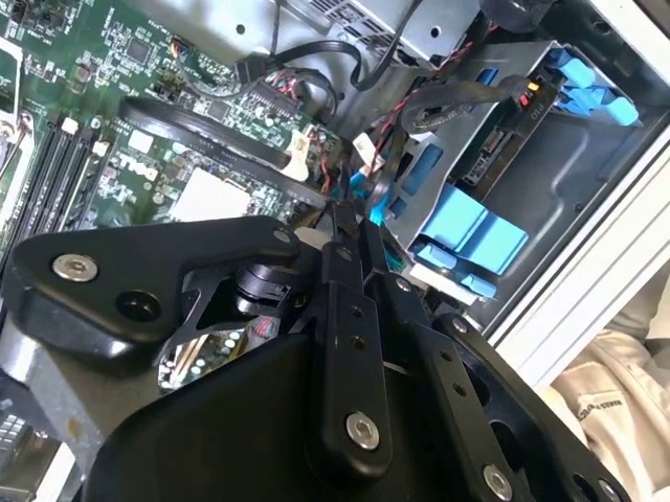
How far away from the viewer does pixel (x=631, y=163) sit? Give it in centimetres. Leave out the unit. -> 19.2
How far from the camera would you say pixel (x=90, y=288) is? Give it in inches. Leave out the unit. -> 2.6
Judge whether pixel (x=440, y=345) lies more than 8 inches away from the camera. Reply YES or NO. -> NO.
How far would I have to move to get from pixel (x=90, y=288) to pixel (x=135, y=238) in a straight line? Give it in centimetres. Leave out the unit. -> 1.7
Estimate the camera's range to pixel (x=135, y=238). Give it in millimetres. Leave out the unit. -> 82
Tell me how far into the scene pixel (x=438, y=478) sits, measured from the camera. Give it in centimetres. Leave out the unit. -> 6.9
